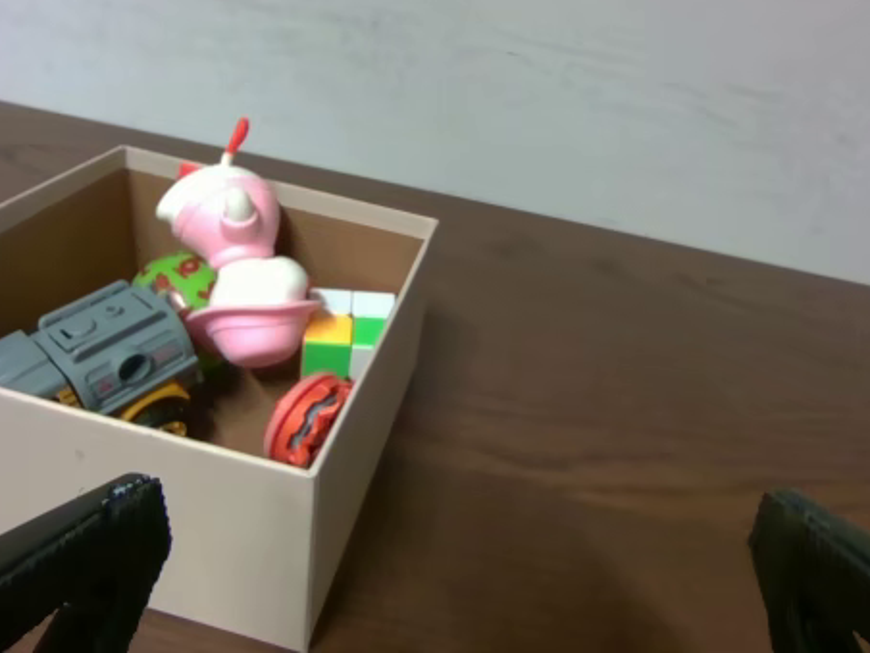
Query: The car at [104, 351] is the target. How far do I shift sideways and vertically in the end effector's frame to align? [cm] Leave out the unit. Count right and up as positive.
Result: -13.9, -4.8
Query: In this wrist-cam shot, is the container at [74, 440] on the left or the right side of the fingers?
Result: left
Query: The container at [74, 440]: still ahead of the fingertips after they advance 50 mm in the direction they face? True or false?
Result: true
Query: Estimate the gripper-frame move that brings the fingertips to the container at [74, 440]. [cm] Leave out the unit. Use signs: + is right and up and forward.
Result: -11.6, -4.5, 8.1
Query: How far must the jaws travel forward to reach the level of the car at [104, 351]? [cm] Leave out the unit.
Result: 14.3
